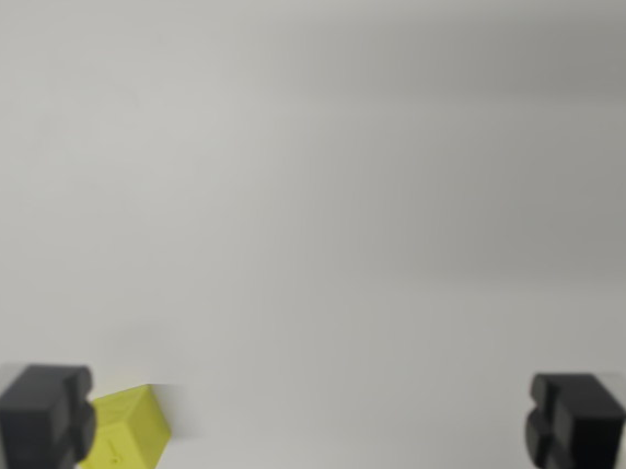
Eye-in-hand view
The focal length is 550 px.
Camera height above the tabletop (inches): 16.5
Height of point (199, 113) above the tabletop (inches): 0.0
